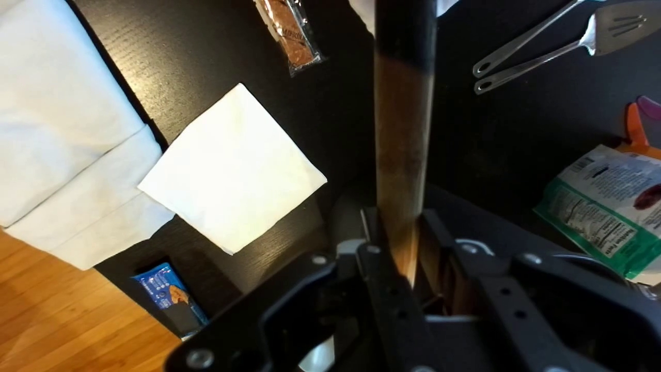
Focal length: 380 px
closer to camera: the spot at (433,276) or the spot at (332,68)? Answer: spot at (433,276)
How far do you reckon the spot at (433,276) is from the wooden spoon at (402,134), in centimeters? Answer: 5.6
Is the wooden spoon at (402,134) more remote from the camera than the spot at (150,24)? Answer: no
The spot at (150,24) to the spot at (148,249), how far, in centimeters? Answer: 27.3
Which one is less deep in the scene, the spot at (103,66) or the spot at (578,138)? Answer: spot at (103,66)
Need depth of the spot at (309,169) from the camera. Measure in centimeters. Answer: 48.7
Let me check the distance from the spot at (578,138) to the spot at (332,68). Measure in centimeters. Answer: 39.2
